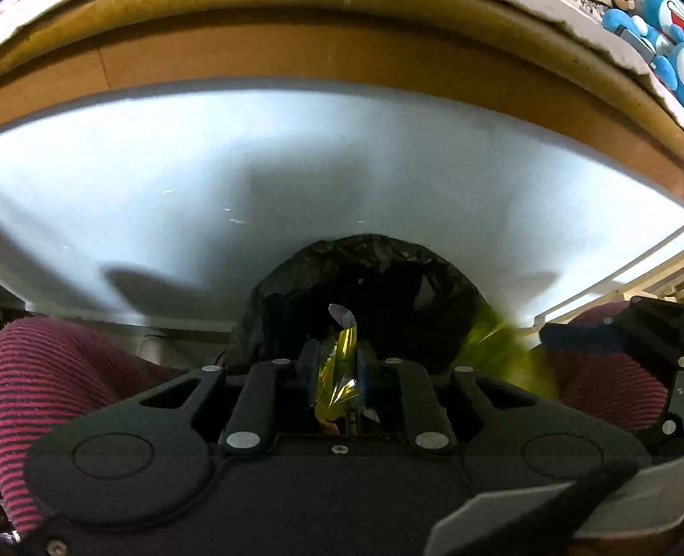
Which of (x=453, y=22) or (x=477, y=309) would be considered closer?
(x=453, y=22)

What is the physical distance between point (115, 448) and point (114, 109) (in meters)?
0.198

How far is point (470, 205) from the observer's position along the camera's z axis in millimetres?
266

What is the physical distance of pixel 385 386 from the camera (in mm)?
92

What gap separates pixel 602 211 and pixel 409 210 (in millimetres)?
232

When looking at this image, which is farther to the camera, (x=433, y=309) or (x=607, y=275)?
(x=607, y=275)

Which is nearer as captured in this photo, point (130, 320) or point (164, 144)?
point (164, 144)

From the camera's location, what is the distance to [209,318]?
1.667 feet

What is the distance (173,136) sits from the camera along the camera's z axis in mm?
178

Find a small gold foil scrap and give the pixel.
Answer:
(340, 364)

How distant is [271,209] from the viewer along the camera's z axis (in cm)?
26.5

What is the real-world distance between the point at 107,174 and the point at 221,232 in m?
0.125

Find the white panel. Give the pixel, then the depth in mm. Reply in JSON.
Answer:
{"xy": [298, 170], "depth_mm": 222}

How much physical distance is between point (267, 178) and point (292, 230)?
0.241ft

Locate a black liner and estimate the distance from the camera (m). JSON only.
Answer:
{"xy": [371, 273], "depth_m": 0.313}

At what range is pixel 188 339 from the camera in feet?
1.846

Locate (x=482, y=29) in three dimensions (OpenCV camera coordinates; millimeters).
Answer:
(58, -101, 93)

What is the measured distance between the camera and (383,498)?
4.4 cm

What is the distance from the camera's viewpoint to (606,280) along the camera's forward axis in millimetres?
450

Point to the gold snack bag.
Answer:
[501,346]

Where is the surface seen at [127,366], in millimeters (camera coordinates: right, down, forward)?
(-173, 72, 211)
